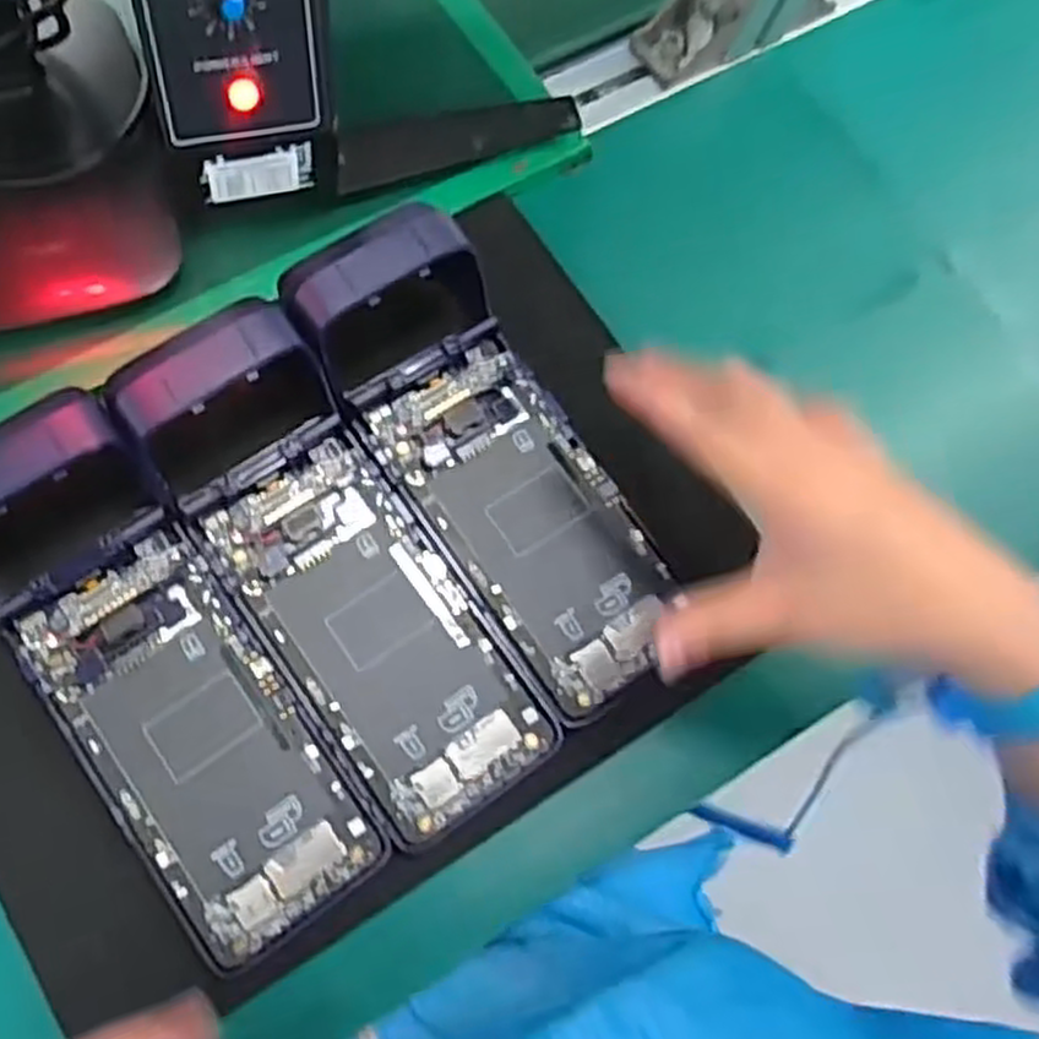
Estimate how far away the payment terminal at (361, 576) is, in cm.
36.7
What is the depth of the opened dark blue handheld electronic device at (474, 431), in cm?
38.4
